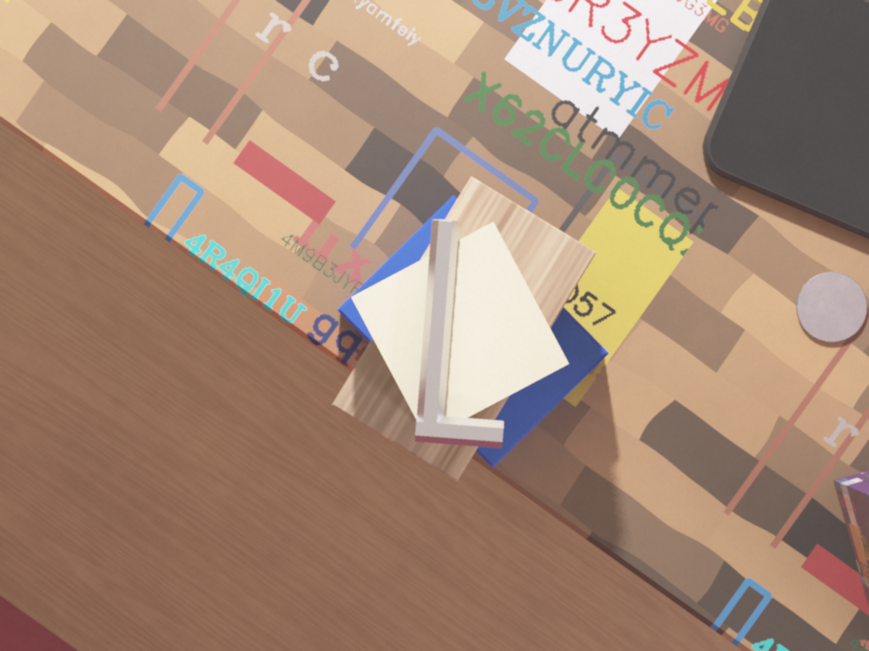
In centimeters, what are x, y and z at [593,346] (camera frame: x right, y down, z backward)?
(5.4, 0.7, -95.4)

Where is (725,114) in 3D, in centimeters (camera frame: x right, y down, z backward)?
(10.2, -7.4, -97.9)

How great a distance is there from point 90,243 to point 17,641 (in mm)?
284

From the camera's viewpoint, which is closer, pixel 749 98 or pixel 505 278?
pixel 505 278

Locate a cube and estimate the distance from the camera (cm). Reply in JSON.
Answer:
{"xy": [482, 327], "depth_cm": 85.8}

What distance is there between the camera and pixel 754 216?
987 millimetres

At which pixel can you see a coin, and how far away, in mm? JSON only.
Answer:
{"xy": [831, 307], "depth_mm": 985}

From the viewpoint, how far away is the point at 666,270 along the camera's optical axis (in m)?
0.987

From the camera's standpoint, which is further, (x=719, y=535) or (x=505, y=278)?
(x=719, y=535)

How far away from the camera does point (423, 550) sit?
6.340ft

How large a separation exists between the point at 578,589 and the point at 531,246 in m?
1.048

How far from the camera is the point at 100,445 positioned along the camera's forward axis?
1.932 metres

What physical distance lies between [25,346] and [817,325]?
1.034 m

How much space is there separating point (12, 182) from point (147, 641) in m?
0.330

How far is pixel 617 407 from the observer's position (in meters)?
0.987

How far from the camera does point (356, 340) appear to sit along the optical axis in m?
0.987

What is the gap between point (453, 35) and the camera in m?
0.987

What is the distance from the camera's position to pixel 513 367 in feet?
2.815

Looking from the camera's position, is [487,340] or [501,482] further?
[501,482]
